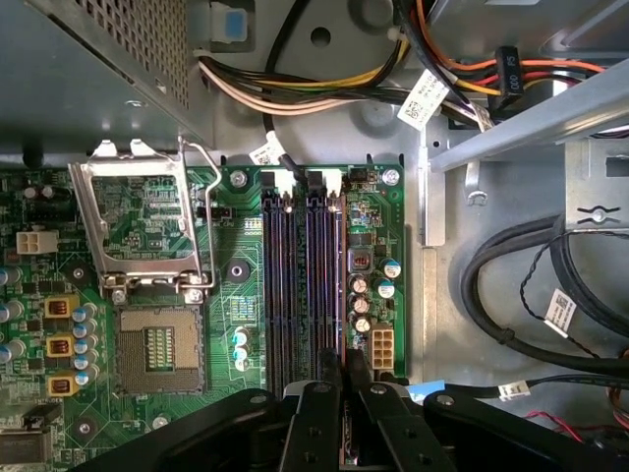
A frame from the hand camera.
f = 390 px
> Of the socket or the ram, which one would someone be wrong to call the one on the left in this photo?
the ram
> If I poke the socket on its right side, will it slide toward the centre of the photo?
no
